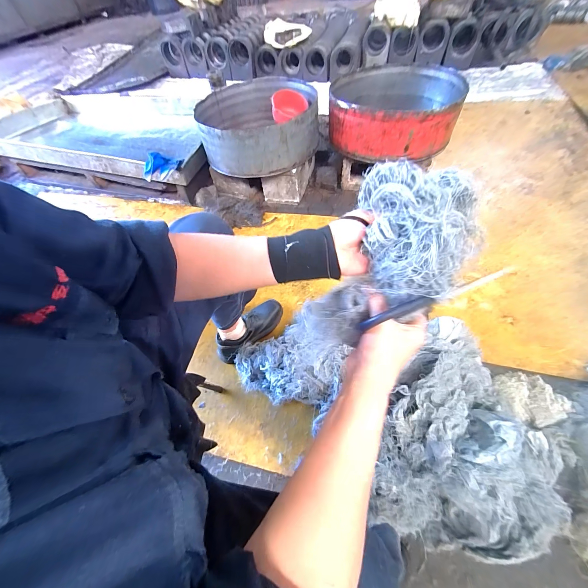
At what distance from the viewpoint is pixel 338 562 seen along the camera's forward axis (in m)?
0.195

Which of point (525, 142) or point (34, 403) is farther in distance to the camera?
point (525, 142)

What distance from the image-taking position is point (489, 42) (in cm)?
189.3

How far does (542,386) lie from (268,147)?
1.173m

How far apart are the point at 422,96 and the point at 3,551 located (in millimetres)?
1702

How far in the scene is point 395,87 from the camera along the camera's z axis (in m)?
1.262

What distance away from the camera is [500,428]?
0.555 metres

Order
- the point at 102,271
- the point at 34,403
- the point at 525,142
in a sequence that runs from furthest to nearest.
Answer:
1. the point at 525,142
2. the point at 102,271
3. the point at 34,403

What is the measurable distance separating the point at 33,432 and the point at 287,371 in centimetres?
60.5

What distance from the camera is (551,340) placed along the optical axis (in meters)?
0.811

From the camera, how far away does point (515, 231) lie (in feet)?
3.517

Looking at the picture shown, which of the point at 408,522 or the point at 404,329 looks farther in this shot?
the point at 408,522

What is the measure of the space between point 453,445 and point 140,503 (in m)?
0.588

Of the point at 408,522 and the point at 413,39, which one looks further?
the point at 413,39

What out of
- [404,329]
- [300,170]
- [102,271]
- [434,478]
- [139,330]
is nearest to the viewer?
[102,271]

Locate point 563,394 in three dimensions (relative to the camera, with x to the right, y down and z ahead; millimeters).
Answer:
(729, 272, 706)

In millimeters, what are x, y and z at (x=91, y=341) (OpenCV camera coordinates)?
(-206, 48, 266)

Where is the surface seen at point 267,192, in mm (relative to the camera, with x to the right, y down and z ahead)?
(-128, -494, 1270)

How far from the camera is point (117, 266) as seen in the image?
0.266 meters

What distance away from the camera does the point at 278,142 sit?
1.028 metres

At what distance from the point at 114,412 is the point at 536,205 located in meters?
1.584

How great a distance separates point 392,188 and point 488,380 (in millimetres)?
699

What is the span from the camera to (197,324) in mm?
560
